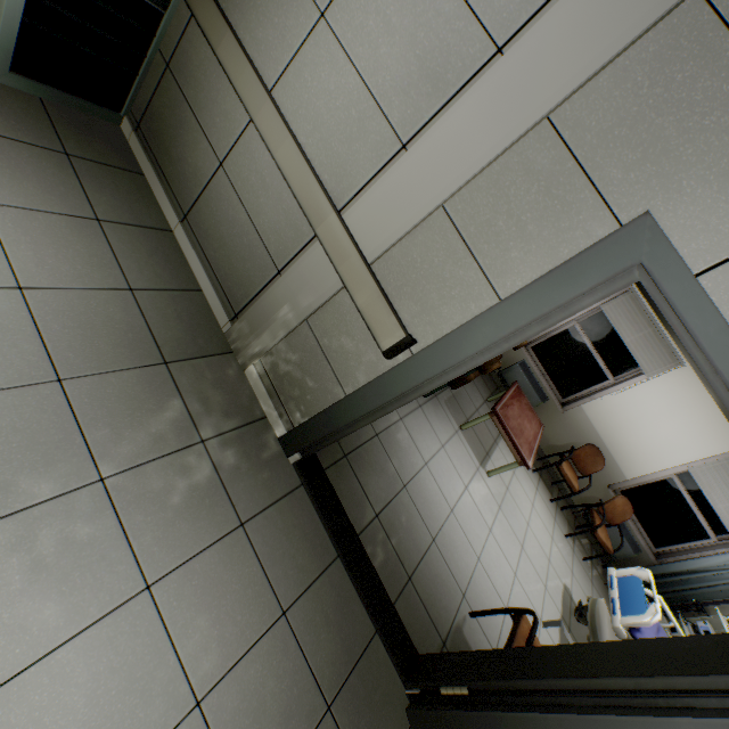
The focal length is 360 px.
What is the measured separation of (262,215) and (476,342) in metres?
1.48

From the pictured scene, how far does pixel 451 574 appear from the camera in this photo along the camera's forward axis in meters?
3.06

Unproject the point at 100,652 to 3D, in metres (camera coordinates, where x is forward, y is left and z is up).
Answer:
(1.35, 0.98, -1.06)

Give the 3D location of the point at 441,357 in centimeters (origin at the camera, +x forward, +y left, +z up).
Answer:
(174, -37, 4)

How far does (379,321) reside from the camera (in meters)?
1.85

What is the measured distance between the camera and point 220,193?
2.34 meters

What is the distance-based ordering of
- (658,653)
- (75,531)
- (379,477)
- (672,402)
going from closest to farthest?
1. (75,531)
2. (658,653)
3. (379,477)
4. (672,402)

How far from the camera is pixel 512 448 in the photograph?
4273mm

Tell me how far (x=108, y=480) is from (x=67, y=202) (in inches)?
65.1

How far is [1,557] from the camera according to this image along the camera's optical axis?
1283mm

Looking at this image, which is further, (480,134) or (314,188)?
(314,188)

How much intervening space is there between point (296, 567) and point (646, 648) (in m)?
1.71

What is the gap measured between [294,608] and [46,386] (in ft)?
5.34

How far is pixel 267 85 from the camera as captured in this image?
2.03 metres

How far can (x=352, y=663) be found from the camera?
204 cm

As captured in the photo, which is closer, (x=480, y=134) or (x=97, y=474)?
(x=480, y=134)

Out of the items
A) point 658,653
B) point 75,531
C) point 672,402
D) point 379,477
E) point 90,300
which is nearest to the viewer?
point 75,531

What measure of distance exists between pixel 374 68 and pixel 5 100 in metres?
2.21

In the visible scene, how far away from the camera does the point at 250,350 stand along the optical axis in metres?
2.40

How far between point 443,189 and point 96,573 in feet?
7.02

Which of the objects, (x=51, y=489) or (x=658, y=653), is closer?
(x=51, y=489)

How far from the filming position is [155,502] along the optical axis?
1713mm

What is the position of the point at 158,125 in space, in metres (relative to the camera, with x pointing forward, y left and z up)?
(2.54, 1.43, 1.66)
